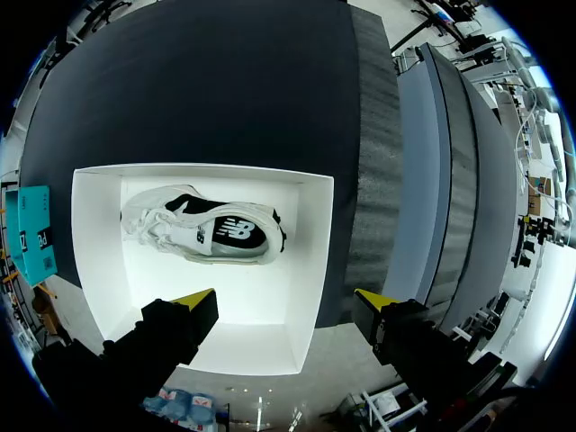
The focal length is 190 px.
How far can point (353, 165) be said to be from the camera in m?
0.349

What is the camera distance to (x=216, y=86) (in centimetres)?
28.3

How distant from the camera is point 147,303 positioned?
31.2 centimetres

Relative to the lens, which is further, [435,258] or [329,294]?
[435,258]

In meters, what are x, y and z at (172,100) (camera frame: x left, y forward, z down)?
(0.227, 0.271, -0.239)

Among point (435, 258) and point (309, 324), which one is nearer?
point (309, 324)

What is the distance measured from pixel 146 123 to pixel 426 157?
74.8cm

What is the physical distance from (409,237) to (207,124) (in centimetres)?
58.5

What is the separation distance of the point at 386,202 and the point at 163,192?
0.440 m

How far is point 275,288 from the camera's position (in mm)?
356

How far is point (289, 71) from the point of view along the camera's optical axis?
0.300m

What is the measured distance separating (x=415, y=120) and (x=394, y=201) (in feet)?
1.072

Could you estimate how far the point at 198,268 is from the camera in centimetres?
32.5

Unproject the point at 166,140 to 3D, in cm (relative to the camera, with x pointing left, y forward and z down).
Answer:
(22.5, 28.4, -15.0)

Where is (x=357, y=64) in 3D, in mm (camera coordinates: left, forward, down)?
(-171, 317, -376)

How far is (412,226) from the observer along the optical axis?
47.6 centimetres

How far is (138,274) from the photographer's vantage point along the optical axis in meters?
0.303

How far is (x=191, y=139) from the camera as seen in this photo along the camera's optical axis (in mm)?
293

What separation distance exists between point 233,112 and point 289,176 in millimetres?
186

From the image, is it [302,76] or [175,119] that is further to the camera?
[302,76]

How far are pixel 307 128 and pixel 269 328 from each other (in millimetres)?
409

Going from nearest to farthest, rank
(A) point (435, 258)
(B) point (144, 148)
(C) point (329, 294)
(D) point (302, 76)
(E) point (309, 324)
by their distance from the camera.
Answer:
(E) point (309, 324) < (B) point (144, 148) < (D) point (302, 76) < (C) point (329, 294) < (A) point (435, 258)

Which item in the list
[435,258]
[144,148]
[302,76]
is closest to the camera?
[144,148]
